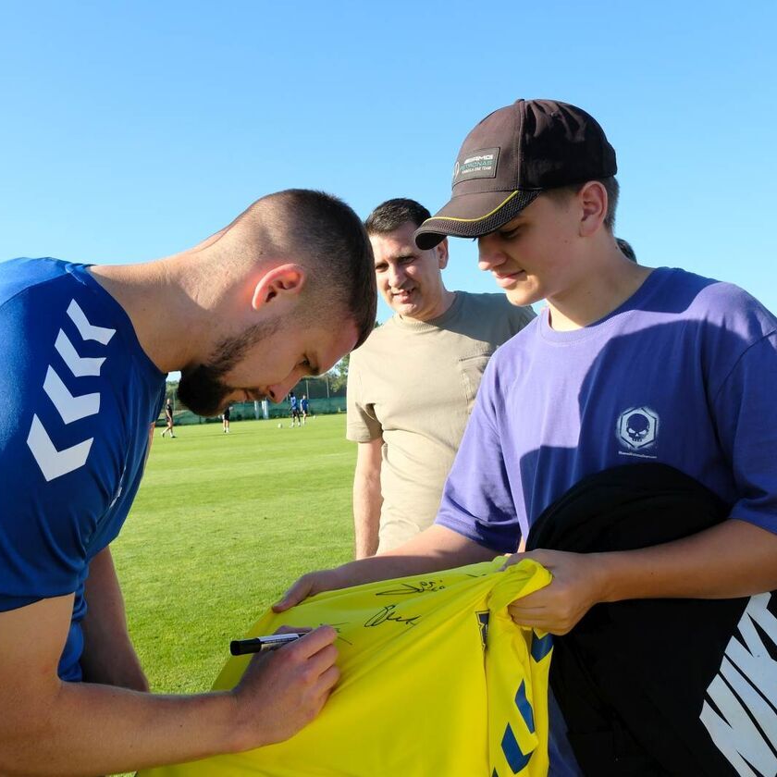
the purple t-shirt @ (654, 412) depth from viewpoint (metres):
1.5
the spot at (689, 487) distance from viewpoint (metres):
1.5
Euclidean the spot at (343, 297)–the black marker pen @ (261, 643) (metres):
0.5
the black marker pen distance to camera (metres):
1.4
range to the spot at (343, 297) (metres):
1.5
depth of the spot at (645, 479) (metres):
1.5
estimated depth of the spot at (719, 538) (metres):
1.4
